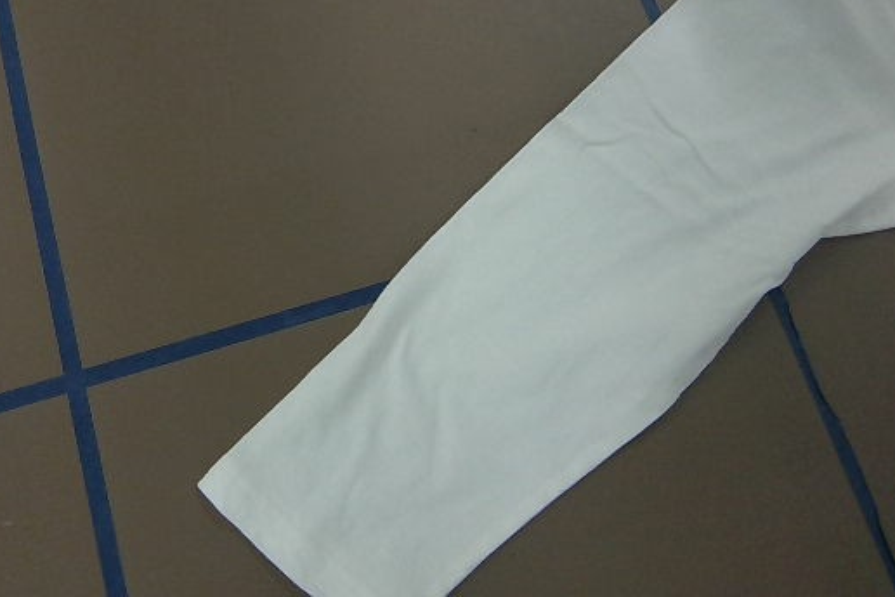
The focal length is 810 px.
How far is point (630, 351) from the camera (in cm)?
45.9
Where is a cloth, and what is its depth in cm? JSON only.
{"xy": [750, 132], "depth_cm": 51.0}
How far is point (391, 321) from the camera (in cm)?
45.5
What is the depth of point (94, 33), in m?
0.494
